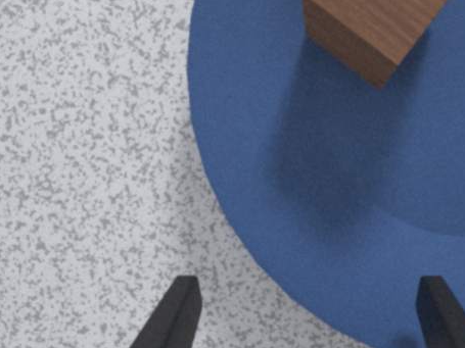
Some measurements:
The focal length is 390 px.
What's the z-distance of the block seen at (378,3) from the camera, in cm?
10.8 cm
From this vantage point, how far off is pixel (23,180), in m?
0.182 m
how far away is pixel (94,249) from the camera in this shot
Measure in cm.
17.6 cm
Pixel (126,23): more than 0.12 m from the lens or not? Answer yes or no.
yes
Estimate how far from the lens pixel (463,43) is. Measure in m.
0.137 m
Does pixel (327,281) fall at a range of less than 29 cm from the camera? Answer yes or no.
yes
